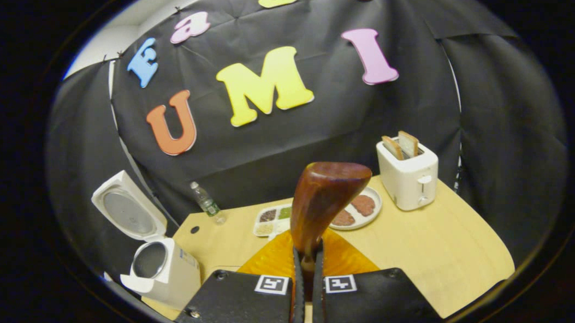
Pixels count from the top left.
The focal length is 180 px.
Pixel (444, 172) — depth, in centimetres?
64.1 cm
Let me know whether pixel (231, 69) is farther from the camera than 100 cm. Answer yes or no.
no
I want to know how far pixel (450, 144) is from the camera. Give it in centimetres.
58.1 cm
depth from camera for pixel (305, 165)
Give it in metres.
0.700 m
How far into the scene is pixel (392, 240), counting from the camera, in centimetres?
32.5 cm
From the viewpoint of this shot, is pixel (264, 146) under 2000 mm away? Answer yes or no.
yes
